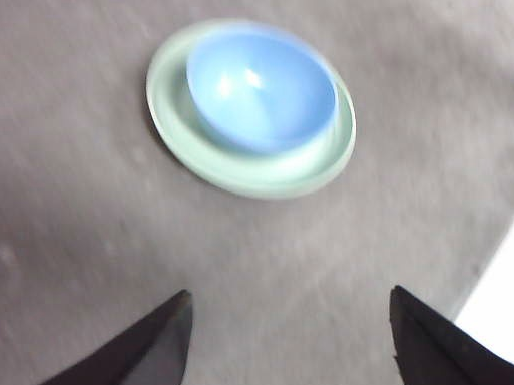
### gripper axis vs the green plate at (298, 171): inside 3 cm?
No

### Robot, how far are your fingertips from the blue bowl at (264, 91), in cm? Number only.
36.3

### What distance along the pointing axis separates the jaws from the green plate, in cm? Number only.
30.5

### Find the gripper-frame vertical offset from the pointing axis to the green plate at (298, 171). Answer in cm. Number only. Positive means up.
-6.2

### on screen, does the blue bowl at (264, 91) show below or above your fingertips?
Above

